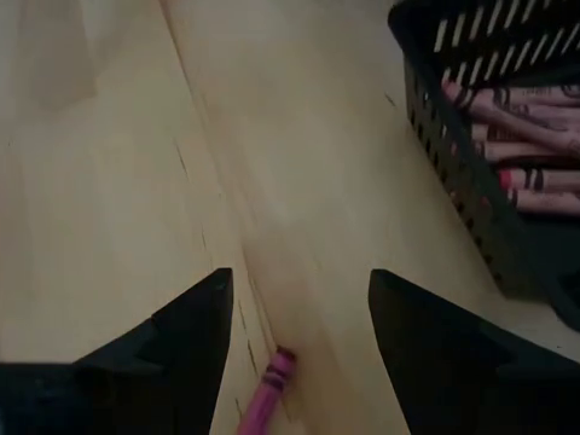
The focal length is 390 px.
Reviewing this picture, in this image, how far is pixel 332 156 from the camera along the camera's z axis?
0.176 metres

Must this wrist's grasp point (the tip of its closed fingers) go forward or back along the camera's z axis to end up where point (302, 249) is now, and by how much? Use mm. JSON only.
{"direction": "forward", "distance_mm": 52}

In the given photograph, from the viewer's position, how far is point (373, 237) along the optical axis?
161mm

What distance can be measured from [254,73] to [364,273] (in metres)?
0.113

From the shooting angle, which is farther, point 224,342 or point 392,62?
point 392,62

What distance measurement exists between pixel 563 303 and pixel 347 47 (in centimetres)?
15.0

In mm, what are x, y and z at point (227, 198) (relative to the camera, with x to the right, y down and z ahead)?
(-28, -8, 172)

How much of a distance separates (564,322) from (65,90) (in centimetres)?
23.5

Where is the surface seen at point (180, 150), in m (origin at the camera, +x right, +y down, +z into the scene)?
(-0.052, -0.032, 0.184)

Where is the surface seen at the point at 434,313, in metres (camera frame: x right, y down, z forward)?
(0.028, 0.019, 0.078)

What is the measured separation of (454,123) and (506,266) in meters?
0.048

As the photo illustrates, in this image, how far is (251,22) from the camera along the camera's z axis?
0.684 ft

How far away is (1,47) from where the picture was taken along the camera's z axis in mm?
220

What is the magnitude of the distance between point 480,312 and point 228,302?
0.101 meters

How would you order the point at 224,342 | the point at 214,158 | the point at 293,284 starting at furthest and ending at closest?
the point at 214,158
the point at 293,284
the point at 224,342

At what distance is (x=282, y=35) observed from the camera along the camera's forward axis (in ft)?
0.667

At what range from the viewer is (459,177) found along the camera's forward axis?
135 mm

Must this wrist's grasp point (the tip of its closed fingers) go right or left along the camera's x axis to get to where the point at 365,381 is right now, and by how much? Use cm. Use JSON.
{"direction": "right", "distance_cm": 2.3}

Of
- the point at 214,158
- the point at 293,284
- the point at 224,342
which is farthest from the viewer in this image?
the point at 214,158

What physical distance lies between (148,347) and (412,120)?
0.482 ft

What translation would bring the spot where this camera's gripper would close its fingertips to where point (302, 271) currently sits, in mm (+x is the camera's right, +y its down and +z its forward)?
(1, 2, 48)

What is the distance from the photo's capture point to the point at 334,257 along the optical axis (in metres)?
0.159

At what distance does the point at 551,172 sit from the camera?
156 mm

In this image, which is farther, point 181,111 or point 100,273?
point 181,111

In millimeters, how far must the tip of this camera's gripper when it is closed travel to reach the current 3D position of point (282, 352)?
48

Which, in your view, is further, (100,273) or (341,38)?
(341,38)

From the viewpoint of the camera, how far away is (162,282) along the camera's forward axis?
161mm
